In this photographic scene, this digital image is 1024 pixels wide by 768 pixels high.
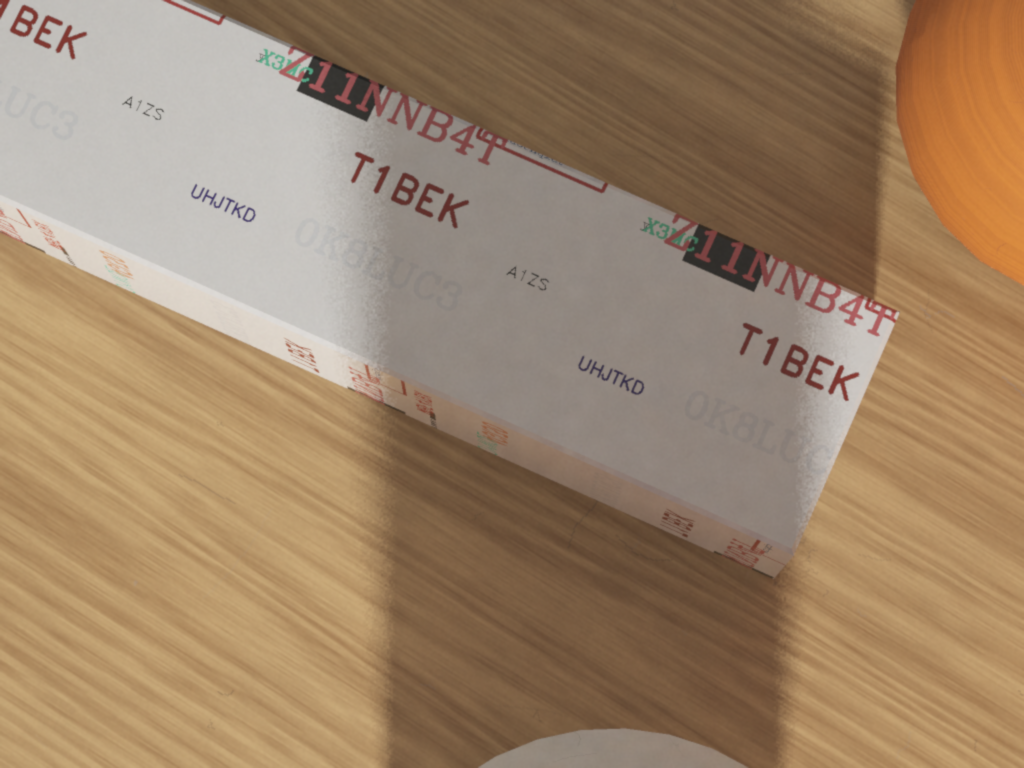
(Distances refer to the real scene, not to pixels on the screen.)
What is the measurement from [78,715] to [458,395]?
88 millimetres

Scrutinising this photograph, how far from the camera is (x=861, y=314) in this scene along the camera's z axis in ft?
1.451

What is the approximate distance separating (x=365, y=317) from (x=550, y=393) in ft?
0.106

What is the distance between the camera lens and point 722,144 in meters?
0.483

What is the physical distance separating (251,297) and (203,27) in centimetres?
4.7

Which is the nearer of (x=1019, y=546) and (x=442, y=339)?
(x=442, y=339)

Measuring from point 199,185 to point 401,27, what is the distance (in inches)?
2.38

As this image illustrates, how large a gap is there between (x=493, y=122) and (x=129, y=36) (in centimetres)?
6.9

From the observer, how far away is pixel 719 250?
1.458ft

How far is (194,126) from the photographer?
448mm

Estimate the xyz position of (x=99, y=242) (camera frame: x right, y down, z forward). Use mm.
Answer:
(-67, -23, 444)

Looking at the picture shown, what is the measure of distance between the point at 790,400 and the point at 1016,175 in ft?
0.166

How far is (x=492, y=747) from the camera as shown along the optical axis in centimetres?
46.3

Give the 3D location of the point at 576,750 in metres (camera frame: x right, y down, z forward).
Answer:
(0.008, 0.045, 0.335)

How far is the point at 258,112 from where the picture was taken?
44.8cm

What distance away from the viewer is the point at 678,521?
45.4 cm

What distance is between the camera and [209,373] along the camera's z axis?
0.475 metres

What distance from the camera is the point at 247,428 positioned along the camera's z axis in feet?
1.553

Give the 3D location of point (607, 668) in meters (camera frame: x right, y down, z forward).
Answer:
(0.016, 0.049, 0.466)
